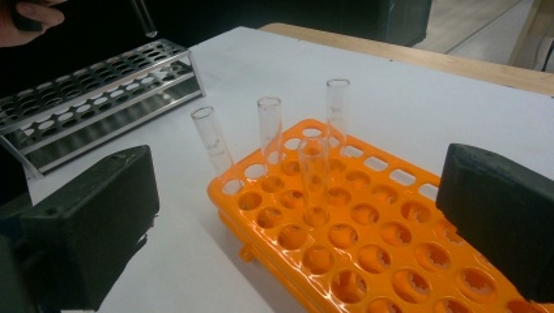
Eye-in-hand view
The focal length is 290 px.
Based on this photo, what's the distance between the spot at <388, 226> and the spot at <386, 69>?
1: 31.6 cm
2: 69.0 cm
1: 31.6 cm
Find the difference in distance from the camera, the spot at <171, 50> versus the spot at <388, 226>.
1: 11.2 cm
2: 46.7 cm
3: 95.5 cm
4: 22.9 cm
4: 22.9 cm
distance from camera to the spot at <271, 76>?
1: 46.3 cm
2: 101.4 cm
1: 46.3 cm
